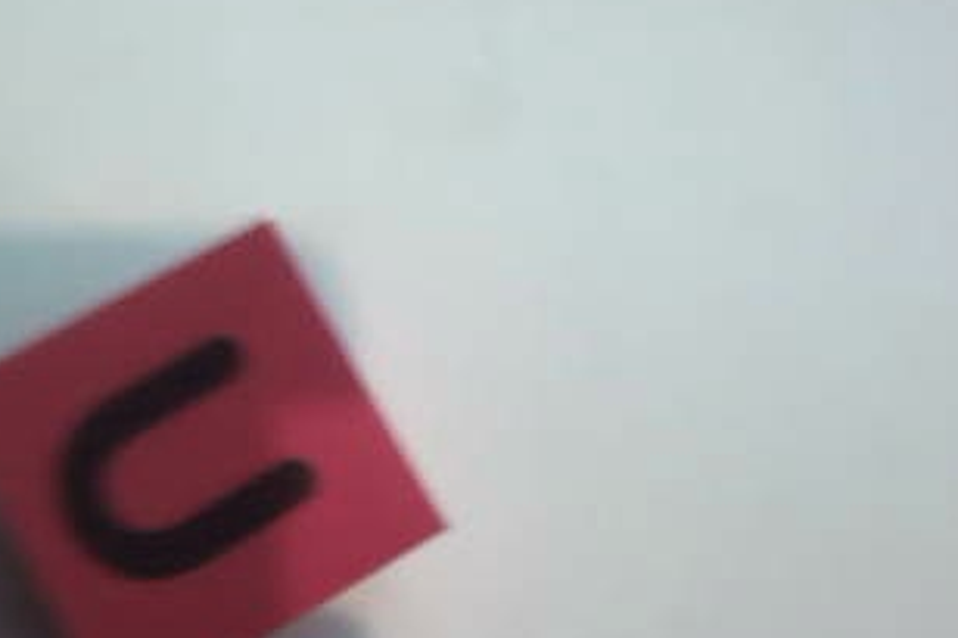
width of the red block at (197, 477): 50mm
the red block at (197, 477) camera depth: 188mm
